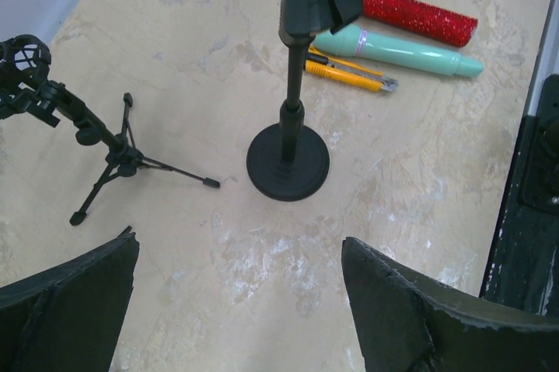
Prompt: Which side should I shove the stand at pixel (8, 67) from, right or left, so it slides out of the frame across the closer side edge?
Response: right

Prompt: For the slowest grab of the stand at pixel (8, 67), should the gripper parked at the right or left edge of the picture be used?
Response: right

